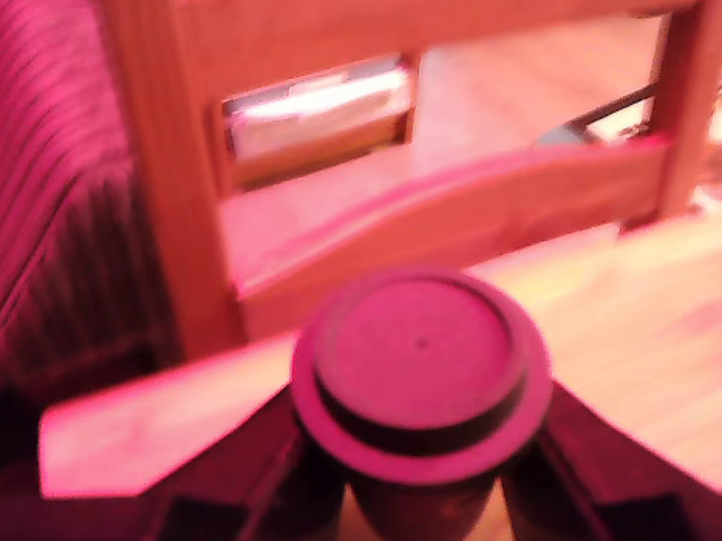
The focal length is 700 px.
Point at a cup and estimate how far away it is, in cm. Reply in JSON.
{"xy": [421, 388], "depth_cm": 8.3}
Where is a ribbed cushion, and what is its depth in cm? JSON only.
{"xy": [61, 291], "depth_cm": 44.3}
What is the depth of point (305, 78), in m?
0.317
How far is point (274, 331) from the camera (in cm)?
38.2
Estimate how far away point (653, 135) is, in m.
0.444
